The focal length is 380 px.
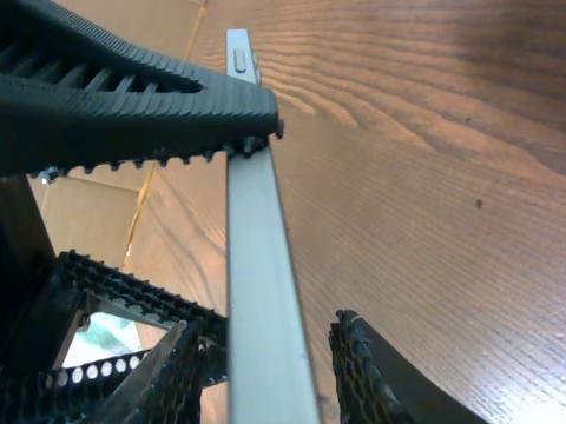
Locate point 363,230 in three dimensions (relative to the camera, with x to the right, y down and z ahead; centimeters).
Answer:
(6.0, 1.4, 29.2)

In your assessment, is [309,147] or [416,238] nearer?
[416,238]

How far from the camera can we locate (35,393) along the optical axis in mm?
102

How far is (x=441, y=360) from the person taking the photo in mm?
227

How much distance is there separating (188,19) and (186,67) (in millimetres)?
707

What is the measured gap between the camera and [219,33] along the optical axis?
1.967ft

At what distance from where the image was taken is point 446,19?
0.267 metres

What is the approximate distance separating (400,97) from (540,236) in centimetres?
13.7

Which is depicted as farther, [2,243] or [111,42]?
[2,243]

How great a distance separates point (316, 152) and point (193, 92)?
0.936ft

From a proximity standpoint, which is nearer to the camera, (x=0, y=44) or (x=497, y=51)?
(x=0, y=44)

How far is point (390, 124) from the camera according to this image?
0.290 m

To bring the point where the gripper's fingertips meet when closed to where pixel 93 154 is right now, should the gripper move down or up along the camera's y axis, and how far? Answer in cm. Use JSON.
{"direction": "up", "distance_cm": 4.3}

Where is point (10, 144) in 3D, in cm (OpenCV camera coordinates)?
(-3.8, -1.0, 5.1)

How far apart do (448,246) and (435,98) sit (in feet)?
0.330

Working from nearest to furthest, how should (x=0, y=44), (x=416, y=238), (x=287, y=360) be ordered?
(x=287, y=360) < (x=0, y=44) < (x=416, y=238)

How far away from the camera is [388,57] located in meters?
0.303

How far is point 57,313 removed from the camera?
124 mm

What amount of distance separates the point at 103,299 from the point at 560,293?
202 mm

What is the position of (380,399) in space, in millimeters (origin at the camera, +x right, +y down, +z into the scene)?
(15, 30, 62)

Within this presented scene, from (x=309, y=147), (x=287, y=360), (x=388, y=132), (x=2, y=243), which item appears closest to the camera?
(x=287, y=360)

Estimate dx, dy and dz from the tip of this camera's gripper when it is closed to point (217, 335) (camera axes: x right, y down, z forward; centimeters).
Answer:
(-1.3, 0.6, 2.9)

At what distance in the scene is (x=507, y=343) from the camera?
202mm

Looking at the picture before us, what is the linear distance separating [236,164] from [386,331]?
0.223 metres

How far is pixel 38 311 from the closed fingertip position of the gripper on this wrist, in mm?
80

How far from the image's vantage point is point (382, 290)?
268 mm

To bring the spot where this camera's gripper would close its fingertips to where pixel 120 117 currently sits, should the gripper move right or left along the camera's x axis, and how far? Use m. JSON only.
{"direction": "left", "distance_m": 0.017}
